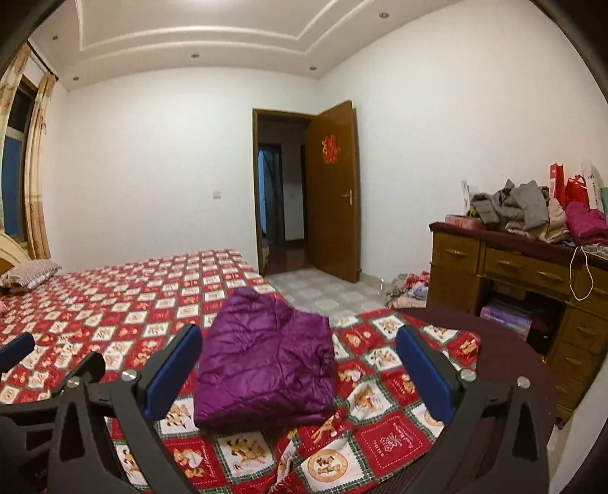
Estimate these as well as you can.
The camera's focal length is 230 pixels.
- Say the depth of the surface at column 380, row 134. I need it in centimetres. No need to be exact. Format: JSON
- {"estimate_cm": 187}
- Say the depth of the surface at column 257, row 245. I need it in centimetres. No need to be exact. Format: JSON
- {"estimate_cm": 270}
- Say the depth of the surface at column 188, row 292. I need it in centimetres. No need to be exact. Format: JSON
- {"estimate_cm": 89}
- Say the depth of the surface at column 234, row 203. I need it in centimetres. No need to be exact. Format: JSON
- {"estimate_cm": 247}
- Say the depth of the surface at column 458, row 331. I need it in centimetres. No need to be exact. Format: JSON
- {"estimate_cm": 43}
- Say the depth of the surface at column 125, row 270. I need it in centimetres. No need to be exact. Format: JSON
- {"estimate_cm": 124}
